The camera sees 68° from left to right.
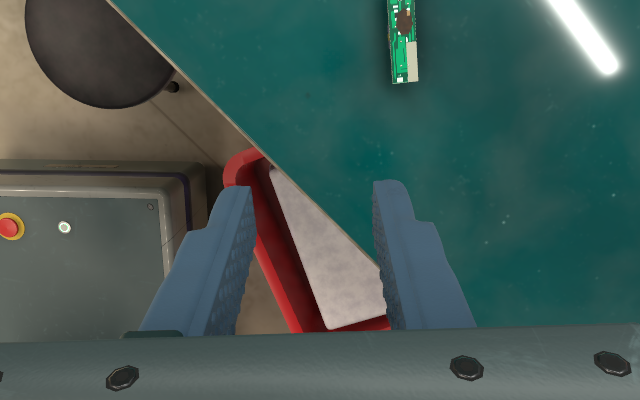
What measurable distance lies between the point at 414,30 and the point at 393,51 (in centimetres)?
1.3

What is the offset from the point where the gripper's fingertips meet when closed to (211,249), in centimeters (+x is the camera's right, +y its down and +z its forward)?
(-2.6, 1.0, -4.1)

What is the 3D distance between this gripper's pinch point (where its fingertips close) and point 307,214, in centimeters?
74.8

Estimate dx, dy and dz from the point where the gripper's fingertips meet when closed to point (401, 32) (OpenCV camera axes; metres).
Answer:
(0.039, -0.078, 0.048)

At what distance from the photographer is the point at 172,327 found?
0.097 meters

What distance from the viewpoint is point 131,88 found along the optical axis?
678mm

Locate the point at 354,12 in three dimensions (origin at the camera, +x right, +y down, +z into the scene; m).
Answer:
(0.016, -0.088, 0.222)

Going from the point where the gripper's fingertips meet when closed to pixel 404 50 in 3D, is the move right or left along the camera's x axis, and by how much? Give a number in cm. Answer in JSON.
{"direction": "right", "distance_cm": 4.0}

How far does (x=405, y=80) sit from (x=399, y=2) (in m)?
0.034

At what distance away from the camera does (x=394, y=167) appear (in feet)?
0.793

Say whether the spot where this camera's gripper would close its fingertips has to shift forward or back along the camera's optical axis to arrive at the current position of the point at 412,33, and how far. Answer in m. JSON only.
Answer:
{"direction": "forward", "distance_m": 0.048}

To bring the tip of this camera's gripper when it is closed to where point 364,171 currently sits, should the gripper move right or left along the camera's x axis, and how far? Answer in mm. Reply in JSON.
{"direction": "right", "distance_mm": 25}

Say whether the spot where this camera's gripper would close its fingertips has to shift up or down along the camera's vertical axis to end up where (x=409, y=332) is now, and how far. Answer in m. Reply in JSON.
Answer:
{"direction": "down", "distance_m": 0.018}

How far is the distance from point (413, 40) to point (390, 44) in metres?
0.010

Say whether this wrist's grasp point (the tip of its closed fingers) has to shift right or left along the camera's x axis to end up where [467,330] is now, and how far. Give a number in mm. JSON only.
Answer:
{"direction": "right", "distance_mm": 26}

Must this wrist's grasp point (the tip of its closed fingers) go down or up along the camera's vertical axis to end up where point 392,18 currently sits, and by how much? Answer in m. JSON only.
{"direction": "up", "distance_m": 0.083}

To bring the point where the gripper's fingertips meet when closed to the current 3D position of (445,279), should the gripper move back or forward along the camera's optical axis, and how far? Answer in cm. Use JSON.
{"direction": "back", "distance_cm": 5.6}

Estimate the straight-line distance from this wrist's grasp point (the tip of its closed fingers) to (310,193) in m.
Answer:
0.083

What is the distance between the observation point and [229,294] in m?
0.121

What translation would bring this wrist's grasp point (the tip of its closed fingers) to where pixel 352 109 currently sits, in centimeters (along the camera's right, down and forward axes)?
(1.8, -4.8, 7.1)
